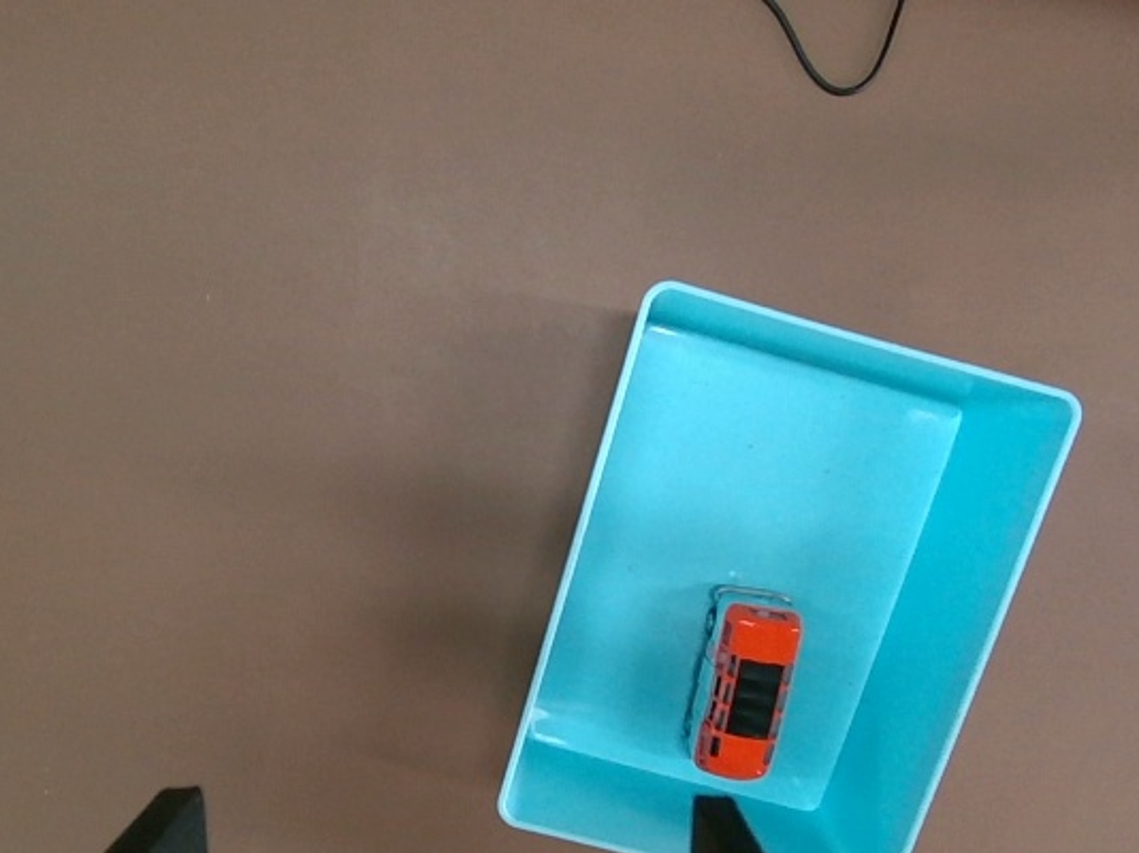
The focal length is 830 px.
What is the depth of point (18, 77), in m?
0.517
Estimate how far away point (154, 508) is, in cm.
55.9
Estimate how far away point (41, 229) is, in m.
0.532
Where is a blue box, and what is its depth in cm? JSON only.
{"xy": [854, 474], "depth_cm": 53.7}
